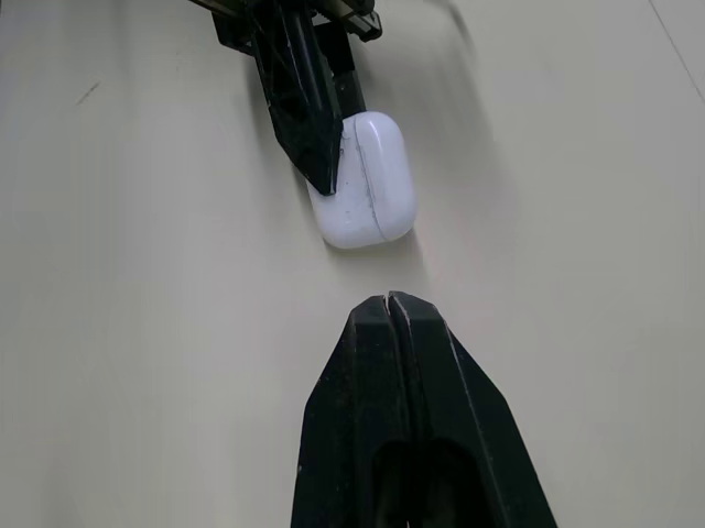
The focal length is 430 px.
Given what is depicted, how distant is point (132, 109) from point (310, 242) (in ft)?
0.363

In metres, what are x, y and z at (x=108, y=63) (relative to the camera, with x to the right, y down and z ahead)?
(-0.125, -0.103, 0.215)

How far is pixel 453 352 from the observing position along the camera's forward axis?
7.1 centimetres

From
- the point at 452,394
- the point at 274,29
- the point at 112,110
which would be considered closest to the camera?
the point at 452,394

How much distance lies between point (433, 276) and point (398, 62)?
0.124 m

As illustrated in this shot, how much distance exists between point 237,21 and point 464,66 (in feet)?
0.417

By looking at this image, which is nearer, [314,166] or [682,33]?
[314,166]

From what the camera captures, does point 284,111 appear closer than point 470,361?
No

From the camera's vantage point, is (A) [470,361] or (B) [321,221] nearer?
(A) [470,361]

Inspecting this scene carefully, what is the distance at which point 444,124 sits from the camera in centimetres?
22.6

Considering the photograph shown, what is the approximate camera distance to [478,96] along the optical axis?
0.234 meters

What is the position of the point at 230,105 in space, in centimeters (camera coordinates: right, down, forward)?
(-6.2, -8.0, 21.4)

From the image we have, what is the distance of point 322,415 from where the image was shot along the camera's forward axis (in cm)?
6.3

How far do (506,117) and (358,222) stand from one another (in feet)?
0.392

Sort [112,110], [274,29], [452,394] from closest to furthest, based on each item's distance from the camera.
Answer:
[452,394]
[274,29]
[112,110]

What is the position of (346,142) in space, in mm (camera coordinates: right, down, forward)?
(-3, -48, 167)

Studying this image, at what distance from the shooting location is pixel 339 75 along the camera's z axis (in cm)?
18.6

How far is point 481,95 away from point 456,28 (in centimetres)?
4.7

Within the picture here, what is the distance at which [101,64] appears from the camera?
8.46 inches

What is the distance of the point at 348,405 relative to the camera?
64 millimetres

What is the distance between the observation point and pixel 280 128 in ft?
0.550

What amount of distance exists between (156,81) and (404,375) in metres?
0.212

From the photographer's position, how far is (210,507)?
157 millimetres
